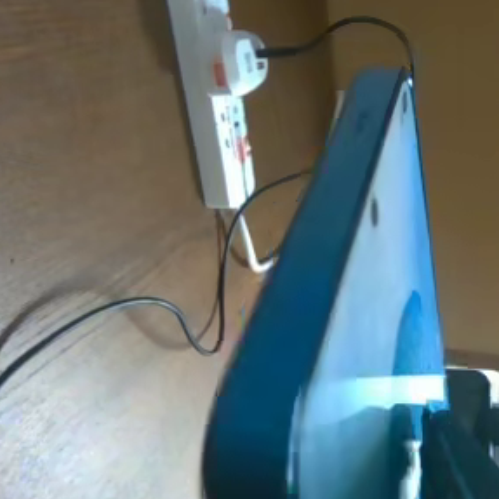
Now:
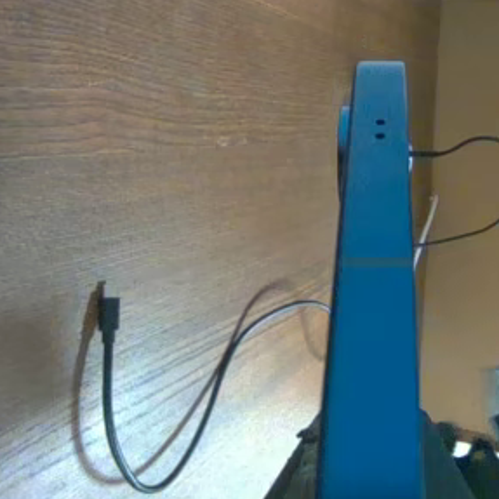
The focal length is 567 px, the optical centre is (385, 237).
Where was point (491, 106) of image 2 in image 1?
out of view
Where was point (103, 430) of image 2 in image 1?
out of view
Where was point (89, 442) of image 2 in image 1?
out of view
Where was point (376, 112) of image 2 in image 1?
moved
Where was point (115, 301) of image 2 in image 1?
out of view
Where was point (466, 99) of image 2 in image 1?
out of view
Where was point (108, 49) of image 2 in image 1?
out of view
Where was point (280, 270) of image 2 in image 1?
[60, 268]
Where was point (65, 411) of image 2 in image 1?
out of view
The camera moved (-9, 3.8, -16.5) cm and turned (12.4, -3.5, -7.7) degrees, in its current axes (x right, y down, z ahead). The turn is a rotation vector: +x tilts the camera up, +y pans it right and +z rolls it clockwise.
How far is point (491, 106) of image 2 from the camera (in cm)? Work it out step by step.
In image 1: out of view, so can't triangulate
Depth ≈ 99.6 cm
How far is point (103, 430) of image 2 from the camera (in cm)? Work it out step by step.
In image 1: out of view, so can't triangulate
Depth ≈ 32.2 cm
